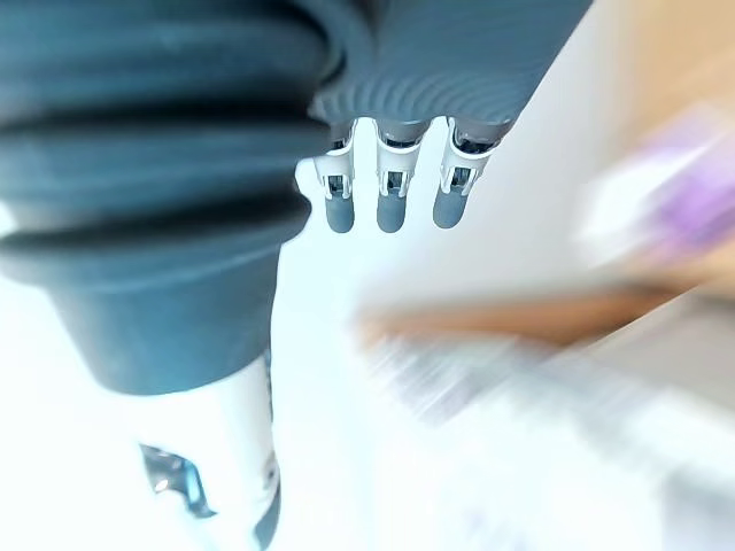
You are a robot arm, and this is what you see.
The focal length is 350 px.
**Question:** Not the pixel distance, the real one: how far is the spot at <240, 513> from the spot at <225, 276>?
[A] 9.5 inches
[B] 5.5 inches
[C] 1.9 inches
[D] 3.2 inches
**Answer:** [D] 3.2 inches

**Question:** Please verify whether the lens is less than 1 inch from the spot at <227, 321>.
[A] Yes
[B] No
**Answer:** [B] No

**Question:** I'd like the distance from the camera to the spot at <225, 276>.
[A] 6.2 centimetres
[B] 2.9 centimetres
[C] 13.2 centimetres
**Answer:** [A] 6.2 centimetres

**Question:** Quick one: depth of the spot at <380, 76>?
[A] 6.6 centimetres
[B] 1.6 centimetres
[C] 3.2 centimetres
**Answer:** [A] 6.6 centimetres

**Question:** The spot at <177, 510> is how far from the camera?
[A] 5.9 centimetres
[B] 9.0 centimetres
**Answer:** [B] 9.0 centimetres

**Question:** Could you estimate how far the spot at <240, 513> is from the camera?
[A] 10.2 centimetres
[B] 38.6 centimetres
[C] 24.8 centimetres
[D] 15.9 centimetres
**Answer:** [A] 10.2 centimetres

